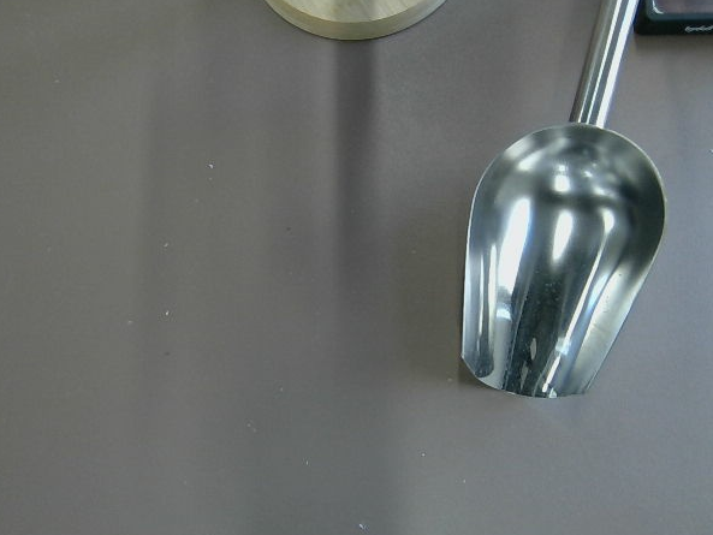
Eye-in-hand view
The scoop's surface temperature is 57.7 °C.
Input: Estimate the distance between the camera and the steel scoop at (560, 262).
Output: Around 30.5 cm.
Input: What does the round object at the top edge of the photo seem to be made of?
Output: Wood
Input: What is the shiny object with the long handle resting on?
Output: It is resting on a plain grey-brown surface.
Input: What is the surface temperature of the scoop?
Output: The scoop's surface temperature is 57.7 °C.
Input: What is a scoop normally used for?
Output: Scooping up loose dry goods
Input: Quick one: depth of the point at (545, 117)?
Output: Around 33.5 cm.
